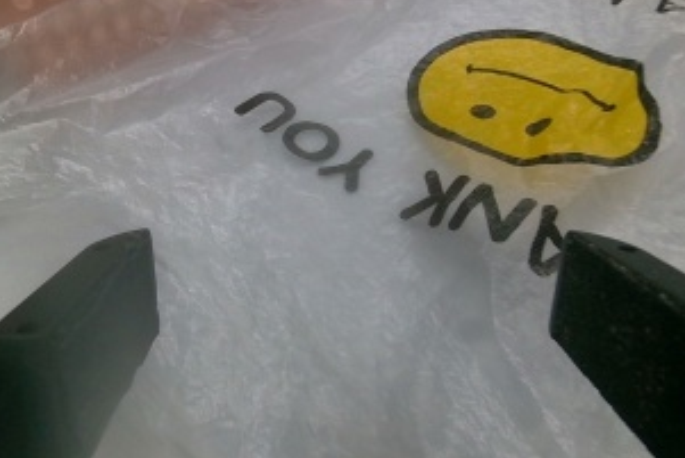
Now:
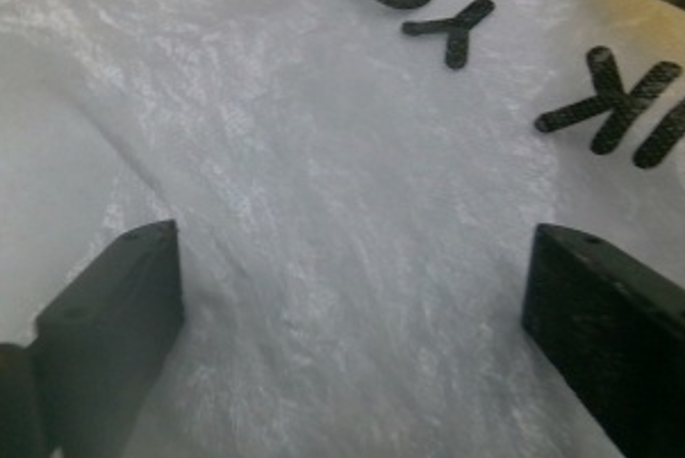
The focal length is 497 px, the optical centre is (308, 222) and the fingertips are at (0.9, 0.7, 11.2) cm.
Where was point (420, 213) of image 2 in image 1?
[335, 273]
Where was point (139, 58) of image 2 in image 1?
[162, 203]
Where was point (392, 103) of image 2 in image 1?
[314, 214]
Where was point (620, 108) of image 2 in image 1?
[441, 201]
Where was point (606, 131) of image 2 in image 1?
[435, 214]
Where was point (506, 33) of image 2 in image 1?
[380, 168]
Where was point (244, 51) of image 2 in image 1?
[223, 194]
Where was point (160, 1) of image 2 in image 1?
[172, 169]
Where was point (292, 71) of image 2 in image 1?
[253, 203]
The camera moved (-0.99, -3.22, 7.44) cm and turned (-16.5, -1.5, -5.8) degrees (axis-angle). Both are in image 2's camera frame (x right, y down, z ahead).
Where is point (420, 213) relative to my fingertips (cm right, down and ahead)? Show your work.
Match in image 1: (335, 273)
Lens distortion: small
Corrected for the turn = (335, 273) rotated by (16.5, 1.5, 5.8) degrees = (351, 132)
Shift in y = 132 - 213 = -81 px
Pixels from centre = 132 - 222 = -90 px
Depth = (focal length · move down - pixels from centre · move ahead) / shift = (497 · (-3.22) - (-90) · 7.44) / (-81) = (-1600.34 - (-669.6)) / (-81) = -930.74 / (-81) = 11.5 cm
Right of the camera = (x - centre x) · depth / focal length = (420 - 308) · 11.5 / 497 = 2.6 cm
Down from the camera = (y - centre y) · depth / focal length = (213 - 222) · 11.5 / 497 = -0.2 cm
Offset = (right, down, depth) - fingertips = (2.6, -0.2, 11.5) - (0.9, 0.7, 11.2) = (1.7, -0.9, 0.3) cm
If I closed now, would that point be between the fingertips? maybe
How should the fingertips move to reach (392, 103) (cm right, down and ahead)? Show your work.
Match in image 1: (314, 214)
Lens distortion: small
Corrected for the turn = (314, 214) rotated by (16.5, 1.5, 5.8) degrees = (336, 68)
Shift in x = 336 - 392 = -56 px
Pixels from centre = 336 - 308 = 28 px
Depth = (focal length · move right - pixels from centre · move ahead) / shift = (497 · (-0.99) - 28 · 7.44) / (-56) = (-492.03 - 208.32) / (-56) = -700.35 / (-56) = 12.5 cm
Right of the camera = (x - centre x) · depth / focal length = (392 - 308) · 12.5 / 497 = 2.1 cm
Down from the camera = (y - centre y) · depth / focal length = (103 - 222) · 12.5 / 497 = -3.0 cm
Offset = (right, down, depth) - fingertips = (2.1, -3.0, 12.5) - (0.9, 0.7, 11.2) = (1.2, -3.7, 1.3) cm
If I closed now, would that point be between the fingertips? no
